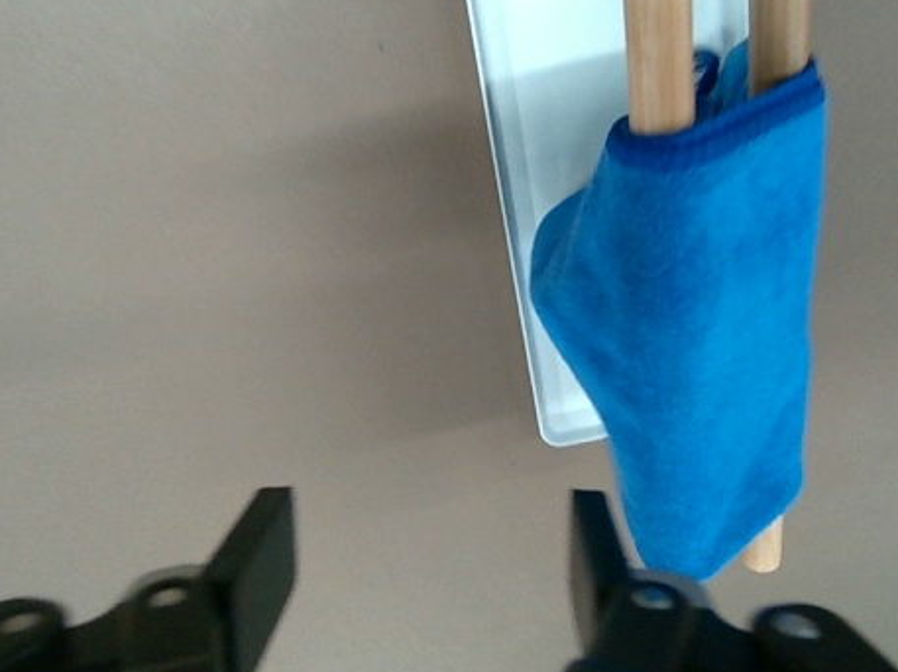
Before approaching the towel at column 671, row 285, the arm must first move 2.4 in right and 2.2 in up.
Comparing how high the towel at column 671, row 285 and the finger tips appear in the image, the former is higher.
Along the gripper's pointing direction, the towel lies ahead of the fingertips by 1.4 in.
